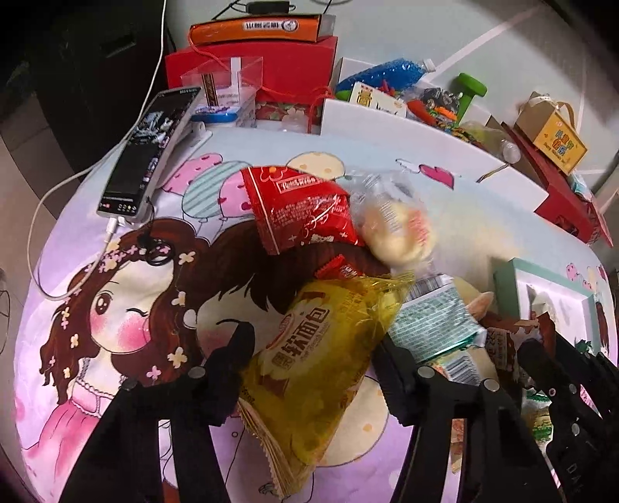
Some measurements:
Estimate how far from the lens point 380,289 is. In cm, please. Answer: 10.8
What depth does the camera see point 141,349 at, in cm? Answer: 12.4
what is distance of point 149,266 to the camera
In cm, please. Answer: 15.1
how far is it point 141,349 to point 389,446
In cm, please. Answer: 17.5
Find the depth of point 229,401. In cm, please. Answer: 7.2
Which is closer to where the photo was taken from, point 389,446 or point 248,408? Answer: point 248,408
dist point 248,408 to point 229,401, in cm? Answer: 1.0
